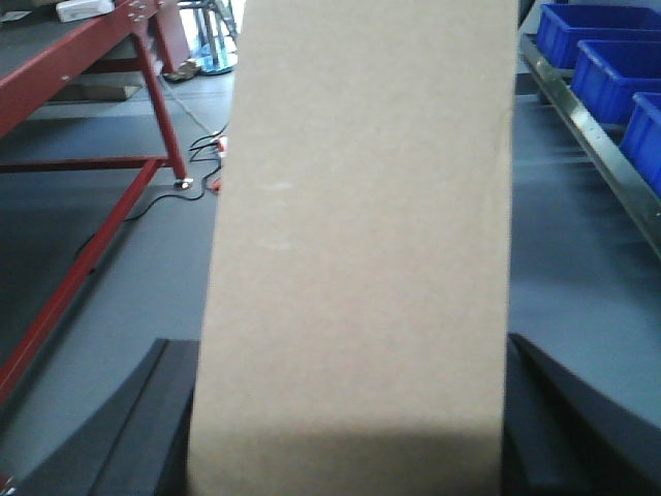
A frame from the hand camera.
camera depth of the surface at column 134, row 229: 1676 millimeters
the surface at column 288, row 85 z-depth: 86 millimeters
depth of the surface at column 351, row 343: 82 millimeters
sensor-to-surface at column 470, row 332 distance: 78 millimeters
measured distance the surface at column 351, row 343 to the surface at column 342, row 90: 41 millimeters
